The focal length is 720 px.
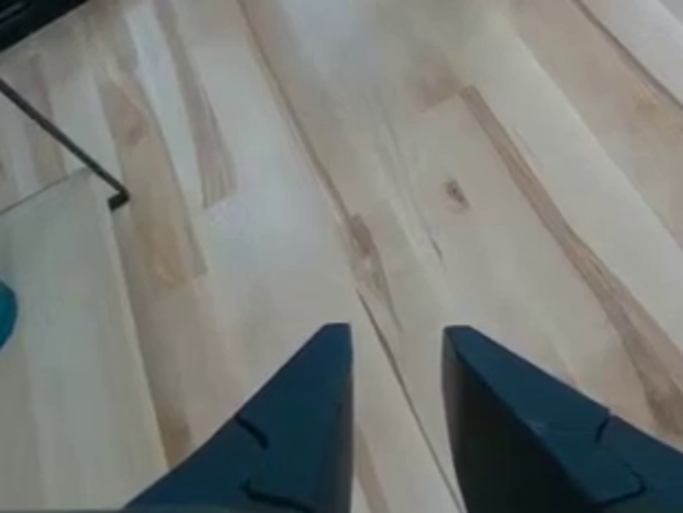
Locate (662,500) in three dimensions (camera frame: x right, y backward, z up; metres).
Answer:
(0.027, -0.061, -0.021)

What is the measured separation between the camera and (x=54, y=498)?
0.414 metres

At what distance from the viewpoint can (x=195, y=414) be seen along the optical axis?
0.455 metres

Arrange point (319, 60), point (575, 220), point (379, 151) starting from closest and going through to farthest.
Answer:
1. point (575, 220)
2. point (379, 151)
3. point (319, 60)

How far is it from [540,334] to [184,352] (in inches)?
8.92

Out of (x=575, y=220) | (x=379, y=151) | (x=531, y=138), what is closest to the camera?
(x=575, y=220)

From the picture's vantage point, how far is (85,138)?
1.932ft

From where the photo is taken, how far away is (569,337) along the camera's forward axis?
40.2 centimetres

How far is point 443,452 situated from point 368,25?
31.8 cm

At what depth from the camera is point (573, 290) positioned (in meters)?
0.412

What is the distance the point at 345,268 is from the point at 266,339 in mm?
68

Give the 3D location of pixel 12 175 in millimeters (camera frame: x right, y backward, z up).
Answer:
(-274, -598, 67)

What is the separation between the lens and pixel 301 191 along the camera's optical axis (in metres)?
0.499

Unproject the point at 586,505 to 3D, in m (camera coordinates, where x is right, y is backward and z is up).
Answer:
(0.021, -0.063, -0.022)

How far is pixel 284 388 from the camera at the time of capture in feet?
0.270

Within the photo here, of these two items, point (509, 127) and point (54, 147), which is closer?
point (509, 127)

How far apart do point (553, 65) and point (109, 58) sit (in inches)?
14.76

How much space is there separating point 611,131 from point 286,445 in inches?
16.66

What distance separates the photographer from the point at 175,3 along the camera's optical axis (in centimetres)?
62.2

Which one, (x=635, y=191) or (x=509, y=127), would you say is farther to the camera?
(x=509, y=127)

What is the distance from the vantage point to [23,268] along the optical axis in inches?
19.33

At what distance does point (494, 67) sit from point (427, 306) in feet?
0.579

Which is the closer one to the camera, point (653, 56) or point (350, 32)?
point (653, 56)
